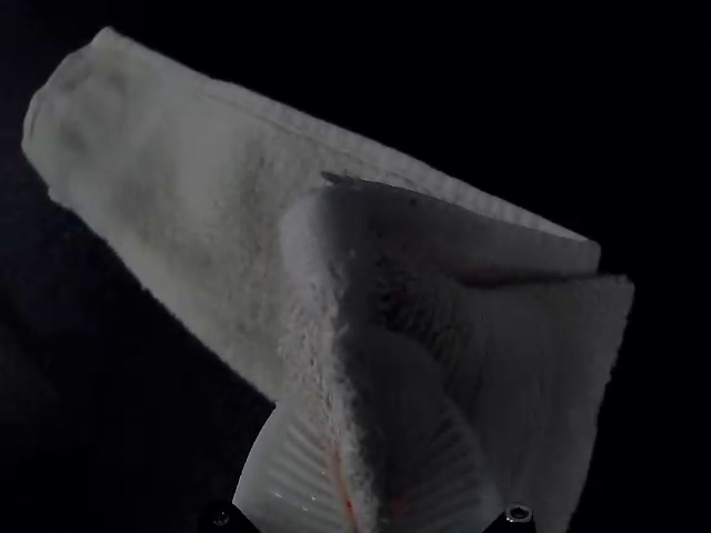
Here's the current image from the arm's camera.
Give me the depth of the spot at pixel (41, 318). 12.4 inches
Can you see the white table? nope
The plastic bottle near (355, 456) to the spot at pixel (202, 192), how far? I can't tell, because I don't see any plastic bottle.
Estimate how far from the lens the towel near (167, 156) is. 10.9 inches
